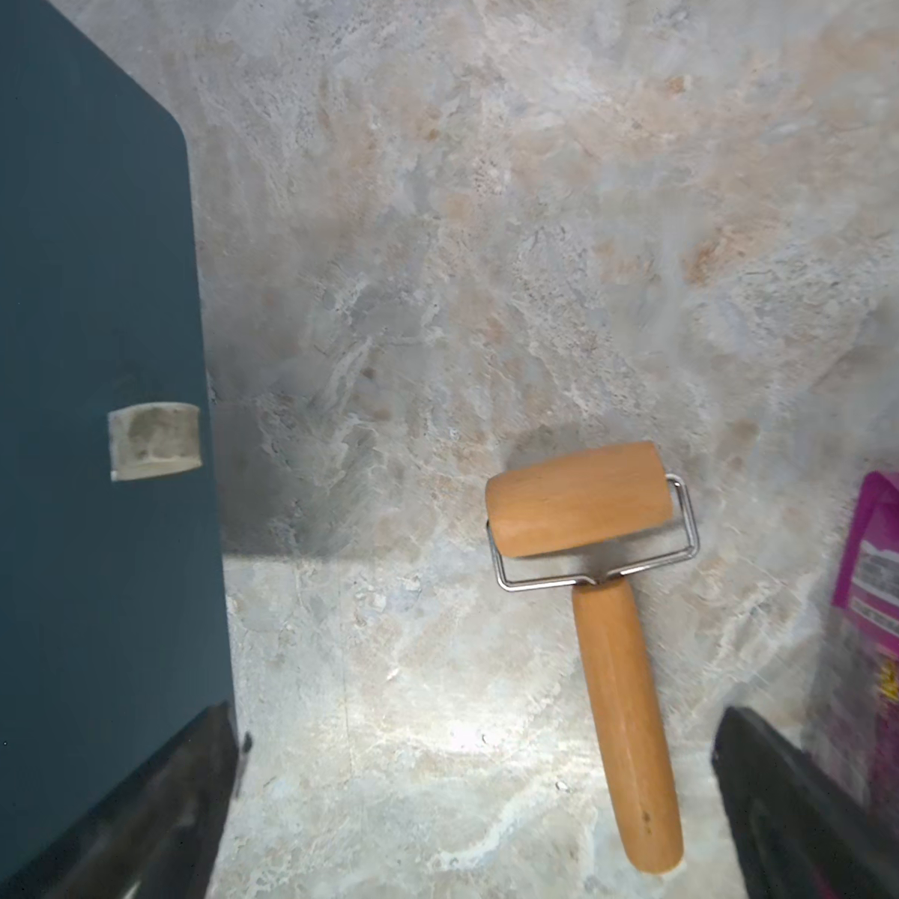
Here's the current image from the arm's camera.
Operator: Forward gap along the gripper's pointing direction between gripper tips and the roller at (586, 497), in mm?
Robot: ~79 millimeters
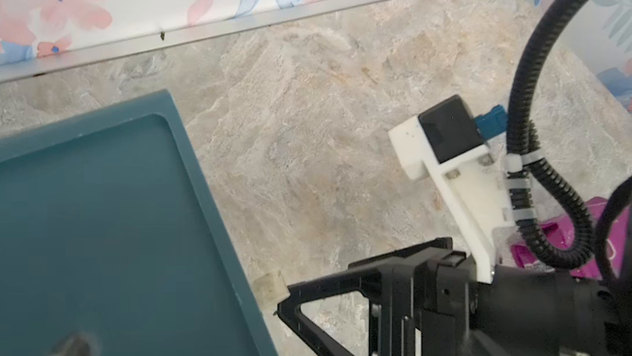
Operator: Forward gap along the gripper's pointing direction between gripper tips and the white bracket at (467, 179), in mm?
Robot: ~111 millimeters
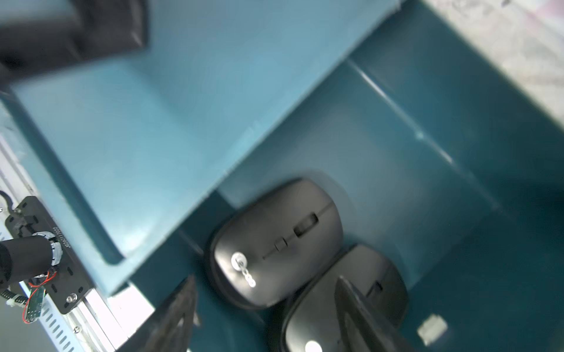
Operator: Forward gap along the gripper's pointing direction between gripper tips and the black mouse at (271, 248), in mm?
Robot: ~42 millimeters
